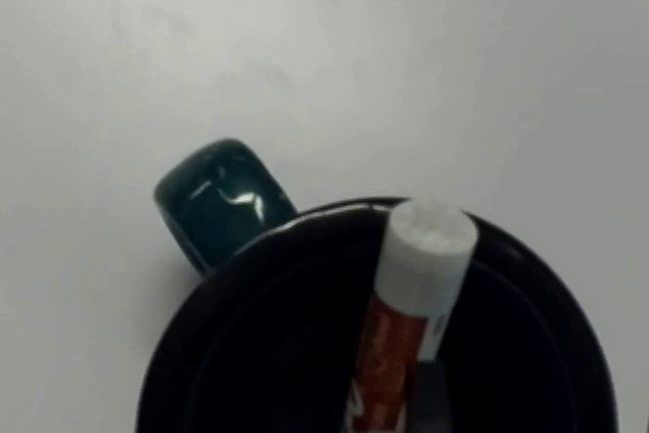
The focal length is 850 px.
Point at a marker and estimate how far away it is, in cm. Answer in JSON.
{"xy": [430, 234], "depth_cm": 17.0}
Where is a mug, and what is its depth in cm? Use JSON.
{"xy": [255, 354], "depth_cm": 18.5}
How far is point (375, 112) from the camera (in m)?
0.282
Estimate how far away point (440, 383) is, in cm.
15.3
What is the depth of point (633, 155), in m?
0.295
